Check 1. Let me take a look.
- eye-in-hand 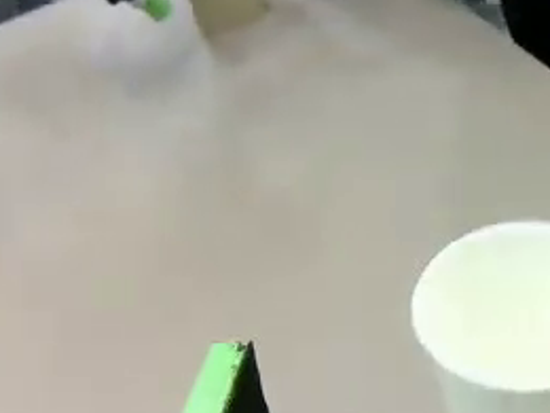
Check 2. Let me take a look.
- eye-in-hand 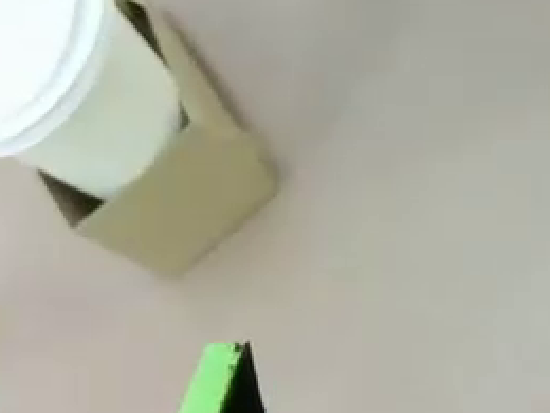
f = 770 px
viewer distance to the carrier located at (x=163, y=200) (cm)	39
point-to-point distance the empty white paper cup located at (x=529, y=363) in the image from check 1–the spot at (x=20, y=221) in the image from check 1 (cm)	56
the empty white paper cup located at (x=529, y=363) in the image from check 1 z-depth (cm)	27
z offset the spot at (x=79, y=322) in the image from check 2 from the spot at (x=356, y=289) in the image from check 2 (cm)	7
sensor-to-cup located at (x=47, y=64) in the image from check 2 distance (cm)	32
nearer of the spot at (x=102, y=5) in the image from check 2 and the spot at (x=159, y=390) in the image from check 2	spot at (x=102, y=5) in the image from check 2
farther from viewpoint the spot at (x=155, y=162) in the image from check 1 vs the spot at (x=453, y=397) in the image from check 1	spot at (x=155, y=162) in the image from check 1
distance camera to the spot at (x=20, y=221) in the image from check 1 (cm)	71
